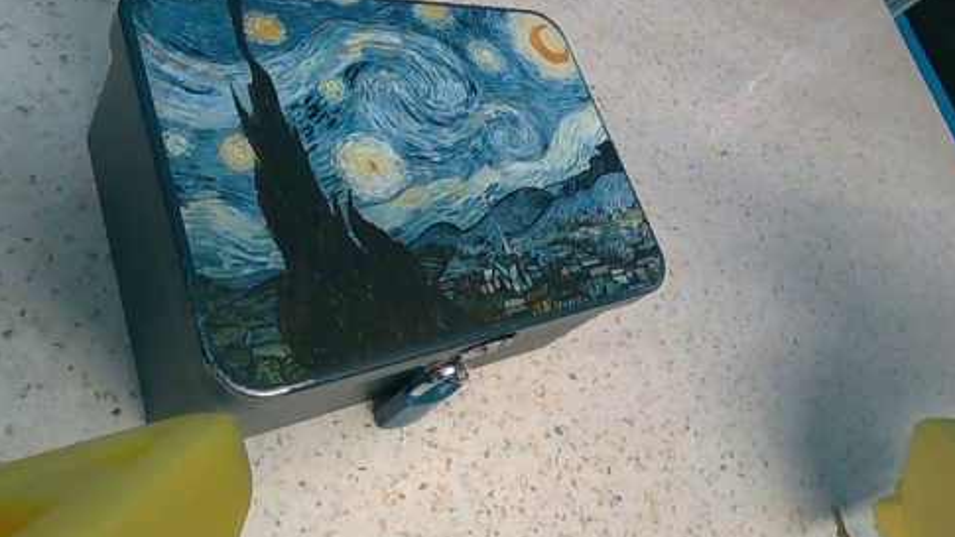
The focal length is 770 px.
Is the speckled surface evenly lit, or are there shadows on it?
There are soft dark shadows on the surface, including a large one on the right side.

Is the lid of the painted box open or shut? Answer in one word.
Shut

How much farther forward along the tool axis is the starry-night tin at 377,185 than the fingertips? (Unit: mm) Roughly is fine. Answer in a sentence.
Depth-wise, along the approach, the starry-night tin at 377,185 lies in front of the fingers by 141 millimeters.

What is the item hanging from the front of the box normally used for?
Locking things securely

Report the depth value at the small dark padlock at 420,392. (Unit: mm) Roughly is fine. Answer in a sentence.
The picture puts the small dark padlock at 420,392 at a depth of 262 millimeters.

